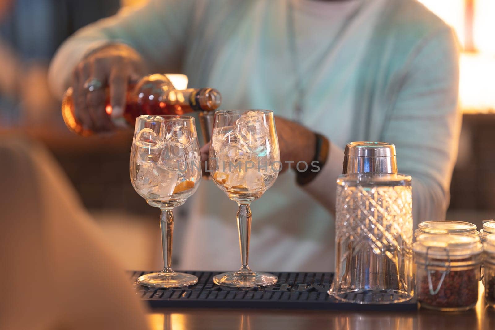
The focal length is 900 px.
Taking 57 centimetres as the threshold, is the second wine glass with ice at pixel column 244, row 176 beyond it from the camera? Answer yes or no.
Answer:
yes
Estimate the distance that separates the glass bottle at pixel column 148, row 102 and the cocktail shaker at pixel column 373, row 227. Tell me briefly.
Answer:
roughly 38.2 centimetres
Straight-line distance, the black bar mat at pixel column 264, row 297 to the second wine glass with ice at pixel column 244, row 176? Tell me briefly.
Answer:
roughly 13.9 centimetres
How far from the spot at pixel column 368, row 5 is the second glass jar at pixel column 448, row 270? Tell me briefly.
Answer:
Around 79.7 centimetres.
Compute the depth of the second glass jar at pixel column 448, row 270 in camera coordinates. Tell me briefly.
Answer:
Its depth is about 94.1 centimetres.
